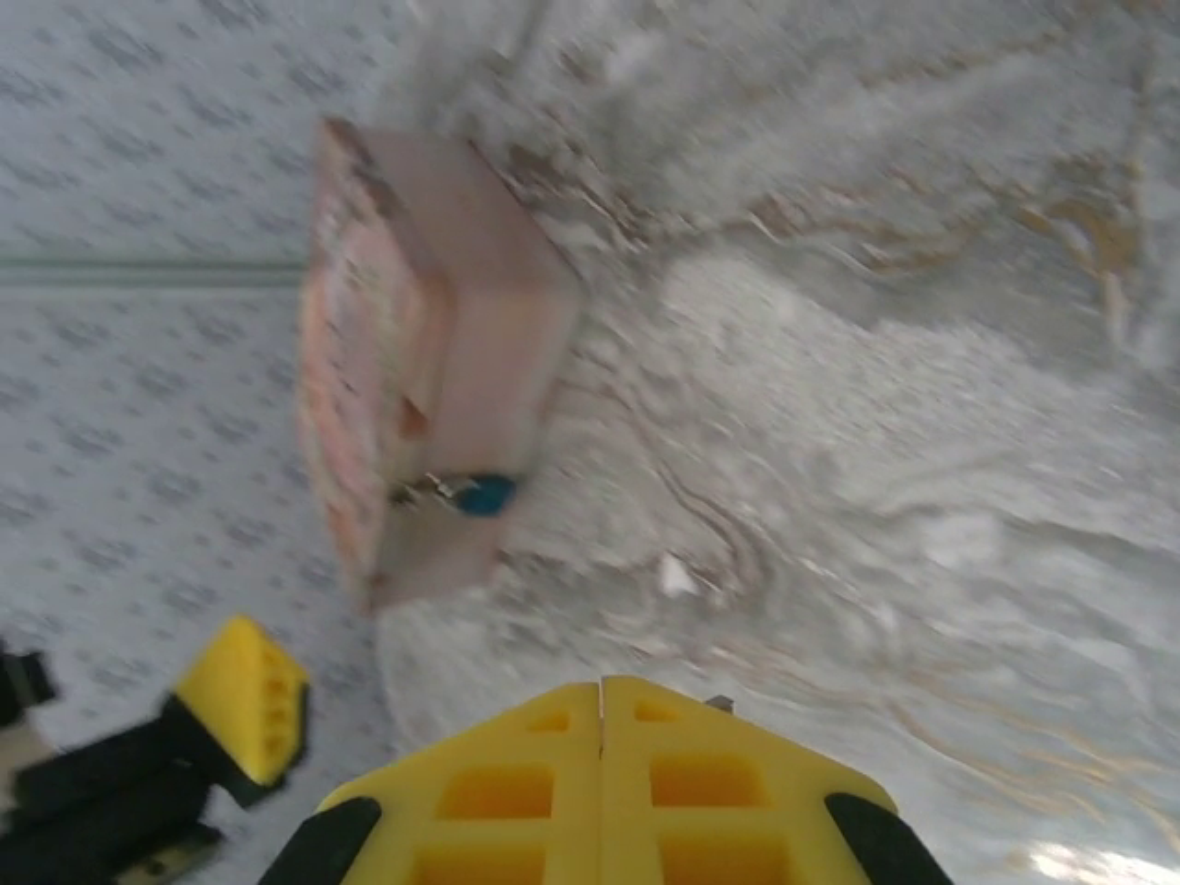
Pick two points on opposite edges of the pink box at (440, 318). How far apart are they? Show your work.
True size ≈ 27.8 cm
Edge pixels: (411, 600), (460, 138)
Size in pixels = sqrt((460 - 411)^2 + (600 - 138)^2) = 465 px
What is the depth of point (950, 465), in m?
0.201
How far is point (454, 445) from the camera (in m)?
0.364
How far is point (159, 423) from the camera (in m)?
0.754
